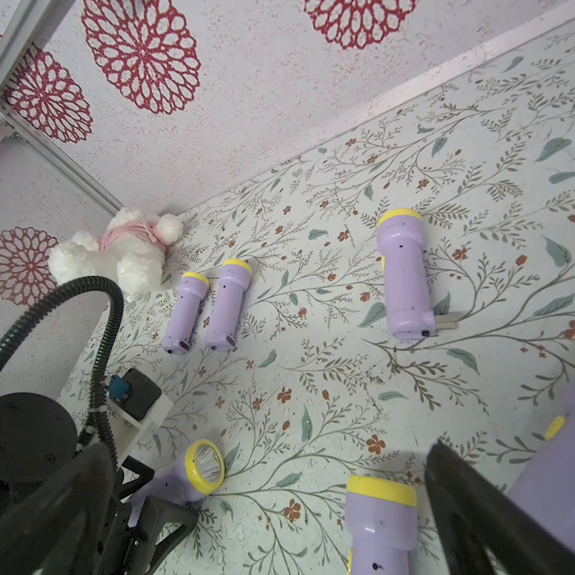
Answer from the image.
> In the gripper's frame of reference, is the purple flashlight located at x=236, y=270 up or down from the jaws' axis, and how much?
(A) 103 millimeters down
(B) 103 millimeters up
(A)
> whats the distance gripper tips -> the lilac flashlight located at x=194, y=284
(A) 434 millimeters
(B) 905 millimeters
(A)
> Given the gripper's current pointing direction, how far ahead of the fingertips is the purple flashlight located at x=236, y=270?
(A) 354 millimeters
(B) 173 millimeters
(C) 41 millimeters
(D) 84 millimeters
(A)
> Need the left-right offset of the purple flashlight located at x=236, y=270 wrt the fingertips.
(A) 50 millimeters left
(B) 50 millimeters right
(A)
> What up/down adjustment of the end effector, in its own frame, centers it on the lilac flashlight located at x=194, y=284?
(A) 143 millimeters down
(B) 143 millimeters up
(A)
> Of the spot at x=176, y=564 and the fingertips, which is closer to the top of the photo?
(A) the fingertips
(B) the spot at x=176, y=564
(A)
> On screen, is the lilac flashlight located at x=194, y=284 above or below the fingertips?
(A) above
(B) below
(A)
